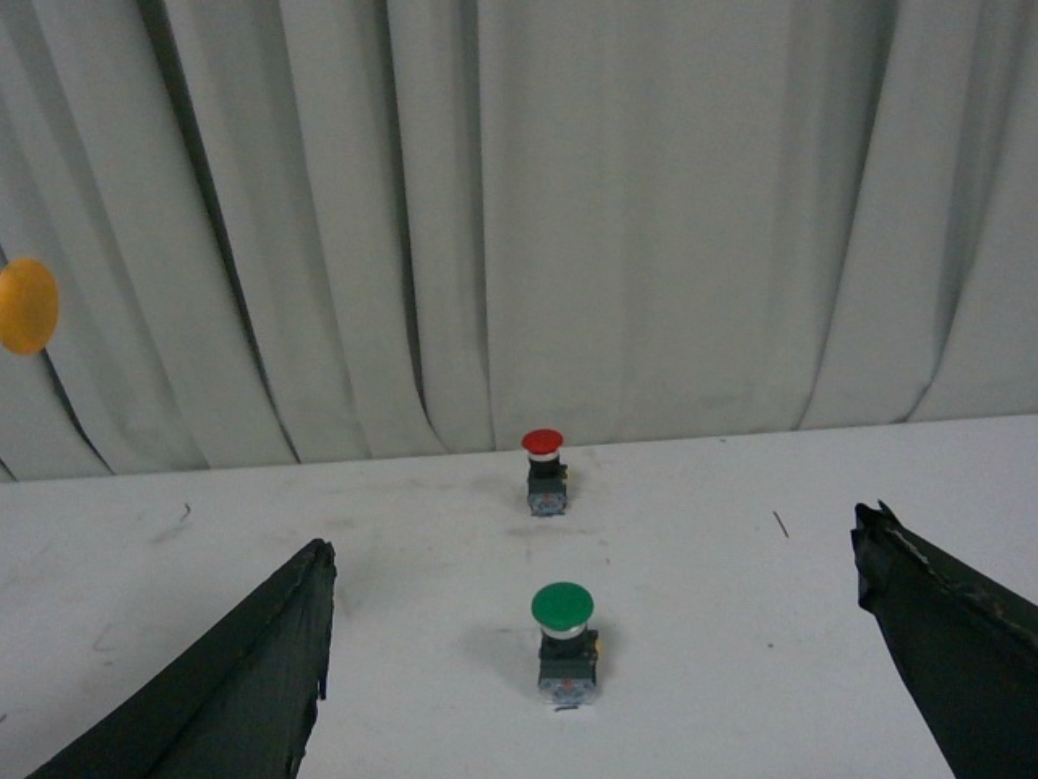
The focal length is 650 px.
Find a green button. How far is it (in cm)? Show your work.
Location: (563, 607)
Endpoints: (532, 606), (592, 606)
Size in the image = 592 − 532 = 60 px
Actual size ≈ 3.7 cm
Distance from the camera = focal length × actual size / size in the image = 650 × 3.7 / 60 = 40.1 cm
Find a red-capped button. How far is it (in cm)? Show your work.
Location: (542, 442)
Endpoints: (523, 442), (563, 442)
Size in the image = 563 − 523 = 40 px
Actual size ≈ 3.7 cm
Distance from the camera = focal length × actual size / size in the image = 650 × 3.7 / 40 = 60.1 cm
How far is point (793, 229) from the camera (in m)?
0.591
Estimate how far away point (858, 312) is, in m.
0.618
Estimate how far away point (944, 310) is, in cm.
62.1
